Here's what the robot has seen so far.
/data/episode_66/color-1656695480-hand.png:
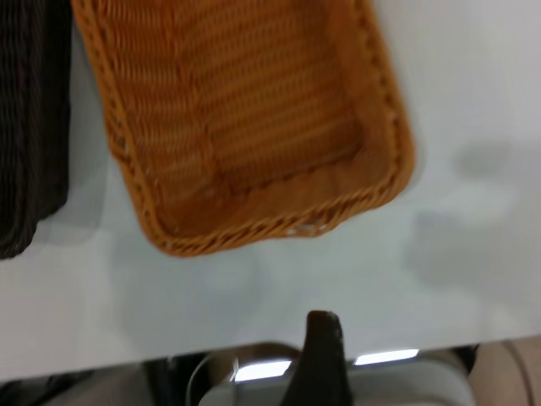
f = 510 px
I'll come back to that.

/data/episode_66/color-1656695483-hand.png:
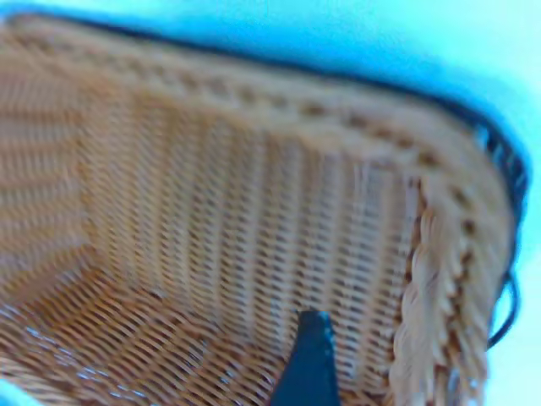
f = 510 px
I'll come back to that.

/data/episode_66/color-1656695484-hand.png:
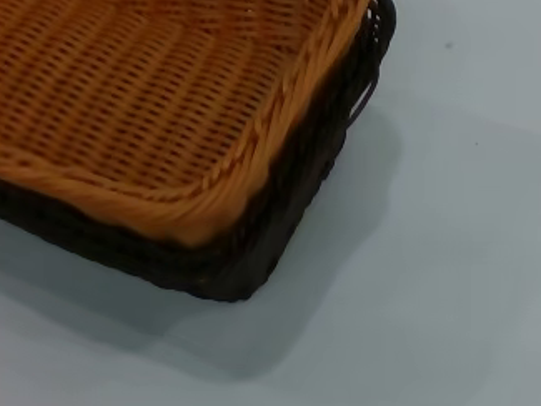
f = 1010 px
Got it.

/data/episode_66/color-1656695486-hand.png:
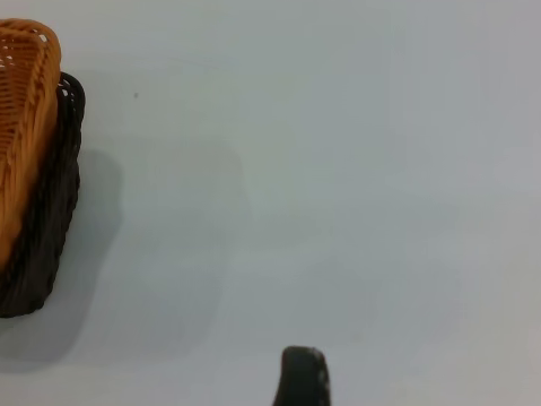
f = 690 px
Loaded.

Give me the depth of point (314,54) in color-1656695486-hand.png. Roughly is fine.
About 25 in from the camera.

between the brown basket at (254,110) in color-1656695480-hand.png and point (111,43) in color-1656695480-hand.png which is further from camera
The brown basket at (254,110) in color-1656695480-hand.png is deeper.

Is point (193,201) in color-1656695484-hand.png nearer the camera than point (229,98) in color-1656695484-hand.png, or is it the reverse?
point (193,201) in color-1656695484-hand.png

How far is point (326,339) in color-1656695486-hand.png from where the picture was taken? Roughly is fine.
About 19 in from the camera.

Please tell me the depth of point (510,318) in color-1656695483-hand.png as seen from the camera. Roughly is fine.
Looks like 12 in.

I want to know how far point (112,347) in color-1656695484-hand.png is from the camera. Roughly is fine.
Depth: 21 in.

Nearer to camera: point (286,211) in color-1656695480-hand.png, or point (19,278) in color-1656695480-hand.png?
The nearer one is point (286,211) in color-1656695480-hand.png.

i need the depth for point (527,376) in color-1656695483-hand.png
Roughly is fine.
About 12 in from the camera.

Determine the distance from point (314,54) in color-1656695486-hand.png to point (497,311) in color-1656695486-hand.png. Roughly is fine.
My estimate is 11 in.

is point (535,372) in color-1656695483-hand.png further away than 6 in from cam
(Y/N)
Y

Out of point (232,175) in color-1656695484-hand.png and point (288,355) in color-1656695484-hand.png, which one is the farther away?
Farther: point (288,355) in color-1656695484-hand.png

